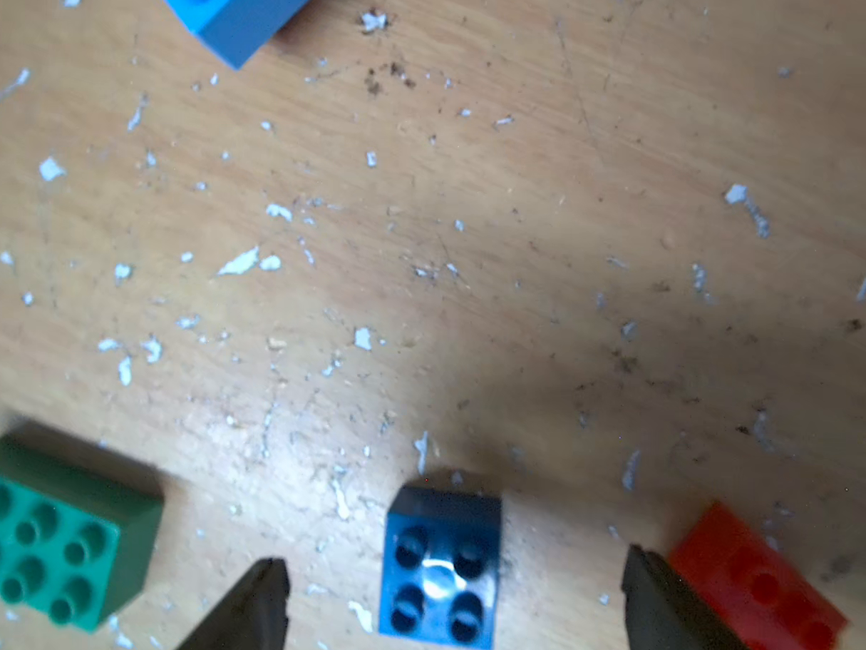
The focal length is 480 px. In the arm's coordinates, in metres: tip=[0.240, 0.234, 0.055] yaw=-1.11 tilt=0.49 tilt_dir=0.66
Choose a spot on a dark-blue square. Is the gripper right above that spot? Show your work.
Dark-blue square: pixel (442, 536)
Spot straight below the gripper: (459, 512)
Gap right in the image: about -0.004 m
Gap up in the image: about -0.006 m
Image right, in the arm's axes = (cos(yaw), sin(yaw)) = (cos(-1.11), sin(-1.11)) = (0.445, -0.896)
Image up, in the arm's axes = (-sin(yaw), cos(yaw)) = (0.896, 0.445)
Move = gap right * image right + gap up * image up = -0.004 * (0.445, -0.896) + (-0.006) * (0.896, 0.445) = (-0.007, 0.001) m
Goal = tip + move = (0.240, 0.234) + (-0.007, 0.001) = (0.233, 0.235) m
Distance to move = sqrt((-0.007)^2 + 0.001^2) = 0.007 m
Lined up (within 0.02 m)? 0.007 < 0.02, so yes
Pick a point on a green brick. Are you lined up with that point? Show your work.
Green brick: pixel (29, 528)
Spot straight below the gripper: (459, 512)
Gap right in the image: about -0.126 m
Gap up in the image: about -0.009 m
Image right, in the arm's axes = (cos(yaw), sin(yaw)) = (cos(-1.11), sin(-1.11)) = (0.445, -0.896)
Image up, in the arm's axes = (-sin(yaw), cos(yaw)) = (0.896, 0.445)
Move = gap right * image right + gap up * image up = -0.126 * (0.445, -0.896) + (-0.009) * (0.896, 0.445) = (-0.064, 0.109) m
Goal = tip + move = (0.240, 0.234) + (-0.064, 0.109) = (0.176, 0.343) m
Distance to move = sqrt((-0.064)^2 + 0.109^2) = 0.126 m
Lined up (within 0.02 m)? 0.126 >= 0.02, so no
